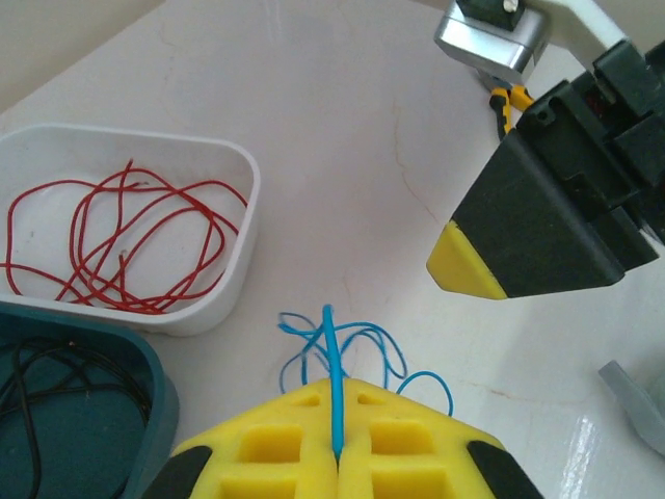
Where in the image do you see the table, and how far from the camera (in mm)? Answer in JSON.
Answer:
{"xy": [343, 125], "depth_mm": 436}

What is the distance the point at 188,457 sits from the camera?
6.0 cm

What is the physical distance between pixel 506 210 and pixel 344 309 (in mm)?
207

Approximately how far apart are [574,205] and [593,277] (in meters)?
0.024

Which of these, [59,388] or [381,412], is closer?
[381,412]

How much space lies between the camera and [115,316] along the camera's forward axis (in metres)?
0.261

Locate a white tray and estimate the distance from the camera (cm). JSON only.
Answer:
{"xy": [244, 239], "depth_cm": 29.3}

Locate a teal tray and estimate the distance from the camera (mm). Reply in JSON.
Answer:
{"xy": [156, 405], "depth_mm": 235}

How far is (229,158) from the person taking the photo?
34.5 centimetres

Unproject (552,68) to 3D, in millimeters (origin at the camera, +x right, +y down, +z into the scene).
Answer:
(259, -213, 478)

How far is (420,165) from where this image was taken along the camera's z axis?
0.407 m

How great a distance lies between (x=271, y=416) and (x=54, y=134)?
1.291ft

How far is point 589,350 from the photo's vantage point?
1.018ft

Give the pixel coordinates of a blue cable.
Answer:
(333, 364)

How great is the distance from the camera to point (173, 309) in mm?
327

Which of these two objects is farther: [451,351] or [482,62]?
[451,351]

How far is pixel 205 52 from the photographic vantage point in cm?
50.5

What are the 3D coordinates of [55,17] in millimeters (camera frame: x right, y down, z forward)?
(-323, -270, 471)

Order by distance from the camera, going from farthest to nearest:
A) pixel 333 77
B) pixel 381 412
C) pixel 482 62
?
1. pixel 333 77
2. pixel 482 62
3. pixel 381 412

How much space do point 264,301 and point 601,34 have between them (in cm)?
27.3

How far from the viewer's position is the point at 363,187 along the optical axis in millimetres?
393
